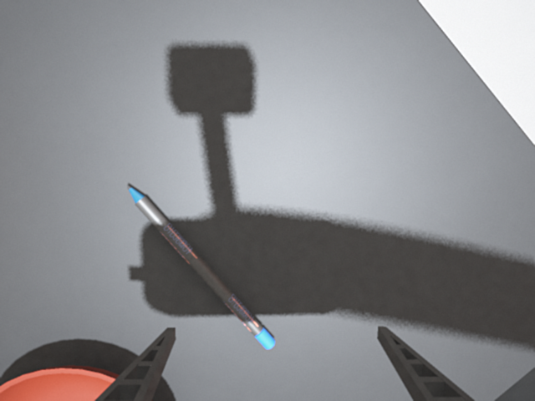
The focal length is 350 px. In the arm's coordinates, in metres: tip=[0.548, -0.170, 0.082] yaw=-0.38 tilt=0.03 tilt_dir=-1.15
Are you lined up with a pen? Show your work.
Pen: at (201, 267)
Where the gripper would land: (270, 283)
Gap right in the picture ≈ -0.042 m
Gap up in the picture ≈ 0.014 m
Picture right, in the arm's axes = (cos(yaw), sin(yaw)) = (cos(-0.38), sin(-0.38)) = (0.929, -0.371)
Picture up, in the arm's axes = (-sin(yaw), cos(yaw)) = (0.371, 0.929)
Move = gap right × picture right + gap up × picture up = -0.042 × (0.929, -0.371) + 0.014 × (0.371, 0.929) = (-0.034, 0.029) m
Target = tip + move = (0.548, -0.170) + (-0.034, 0.029) = (0.514, -0.141) m
Distance to move = √((-0.034)² + 0.029²) = 0.045 m
Lined up (within 0.02 m)? 0.045 ≥ 0.02, so no
